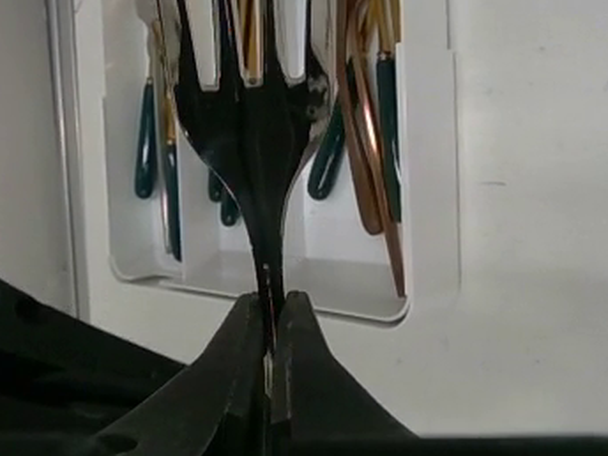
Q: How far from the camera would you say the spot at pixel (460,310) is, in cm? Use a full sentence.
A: The camera sees the spot at pixel (460,310) at a depth of 35.4 cm.
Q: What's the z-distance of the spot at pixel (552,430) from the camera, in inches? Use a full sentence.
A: The estimated depth of the spot at pixel (552,430) from the camera is 12.8 in.
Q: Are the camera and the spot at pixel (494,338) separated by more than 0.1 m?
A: yes
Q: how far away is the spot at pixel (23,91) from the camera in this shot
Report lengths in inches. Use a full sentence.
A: The distance between the lens and the spot at pixel (23,91) is 27.5 in.
